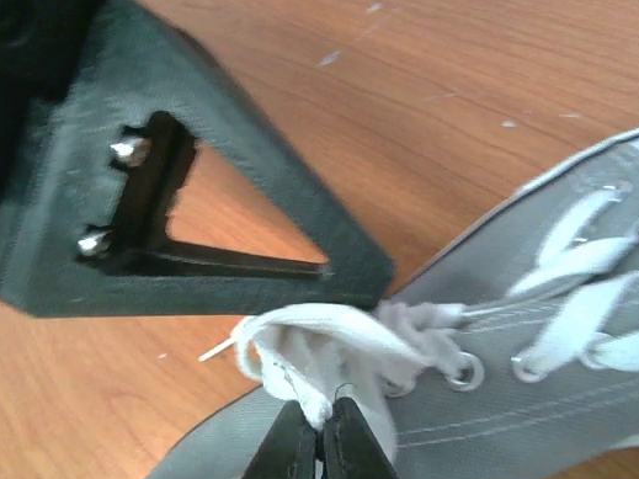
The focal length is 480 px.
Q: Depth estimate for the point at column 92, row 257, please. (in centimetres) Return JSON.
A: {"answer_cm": 9.7}
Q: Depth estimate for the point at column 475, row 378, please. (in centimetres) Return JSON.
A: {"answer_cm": 11.7}
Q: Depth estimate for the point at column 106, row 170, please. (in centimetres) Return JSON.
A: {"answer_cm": 9.1}
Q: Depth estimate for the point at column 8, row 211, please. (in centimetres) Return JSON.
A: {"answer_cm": 9.1}
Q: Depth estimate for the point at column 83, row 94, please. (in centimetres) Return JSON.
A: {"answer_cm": 8.6}
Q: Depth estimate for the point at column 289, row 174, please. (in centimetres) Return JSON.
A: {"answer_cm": 9.8}
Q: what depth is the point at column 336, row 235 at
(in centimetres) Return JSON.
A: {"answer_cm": 10.4}
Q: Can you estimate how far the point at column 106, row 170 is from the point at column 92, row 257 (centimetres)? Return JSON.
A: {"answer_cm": 1.9}
